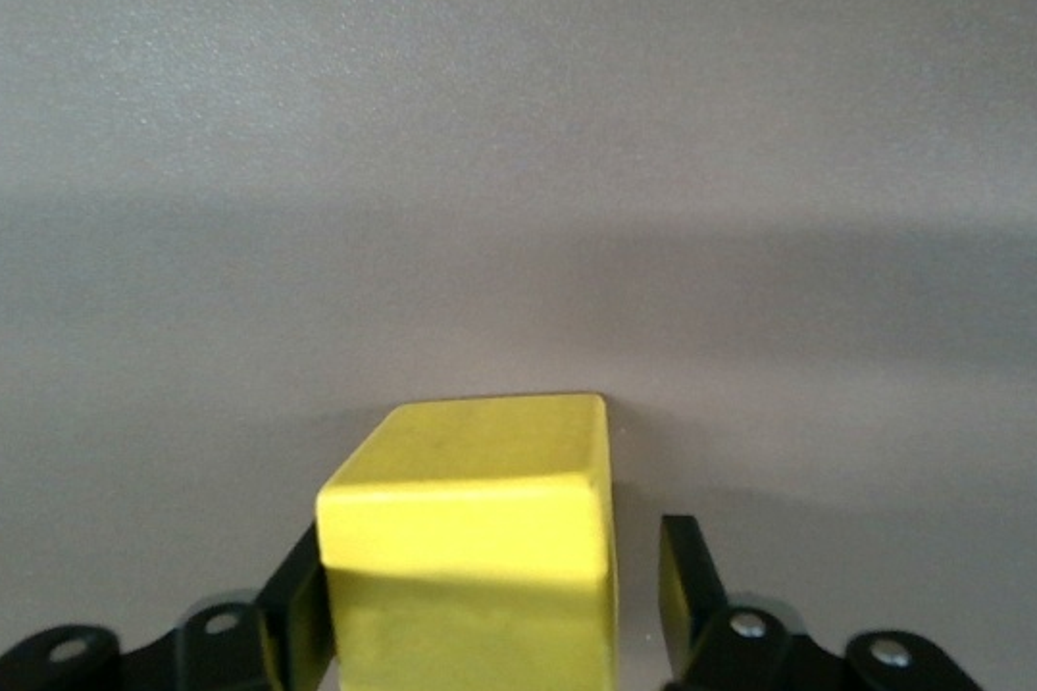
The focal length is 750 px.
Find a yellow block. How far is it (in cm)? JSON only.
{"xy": [466, 522], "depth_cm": 12.6}
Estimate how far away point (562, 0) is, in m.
0.16
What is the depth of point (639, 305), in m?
0.17
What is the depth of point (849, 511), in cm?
17.2
